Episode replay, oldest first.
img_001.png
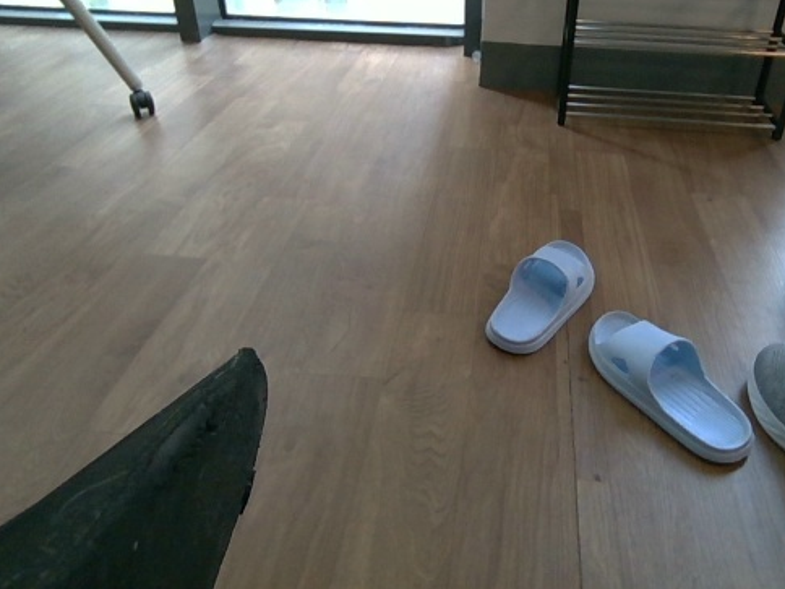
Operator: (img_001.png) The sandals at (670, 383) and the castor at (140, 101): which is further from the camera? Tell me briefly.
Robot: The castor.
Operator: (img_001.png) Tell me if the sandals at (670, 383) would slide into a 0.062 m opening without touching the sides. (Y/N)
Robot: N.
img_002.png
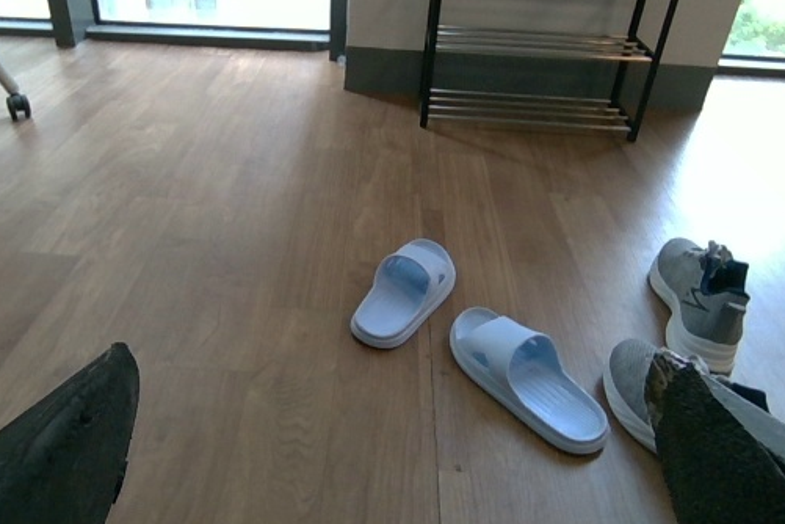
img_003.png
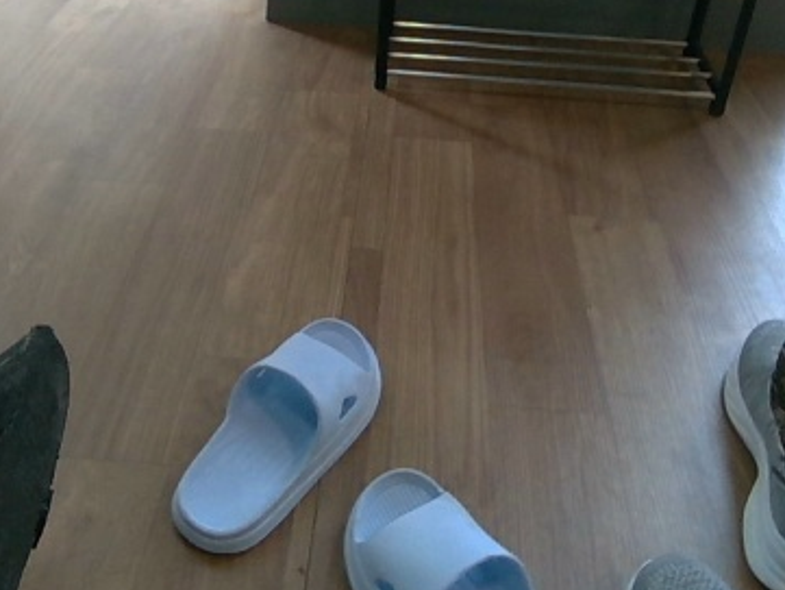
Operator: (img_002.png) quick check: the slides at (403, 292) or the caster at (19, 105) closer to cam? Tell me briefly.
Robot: That would be the slides.
